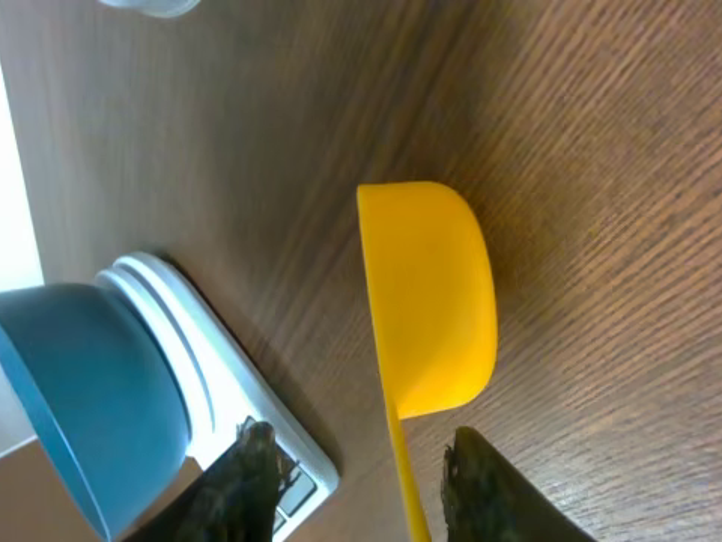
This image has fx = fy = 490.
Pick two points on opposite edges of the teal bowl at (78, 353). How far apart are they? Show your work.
True size ≈ 13.8 cm
Edge pixels: (44, 286), (153, 498)
Size in pixels = √((153 - 44)² + (498 - 286)²) = 238 px
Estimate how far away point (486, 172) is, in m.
0.14
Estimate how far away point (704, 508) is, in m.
0.13
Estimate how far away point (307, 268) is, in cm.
22.2
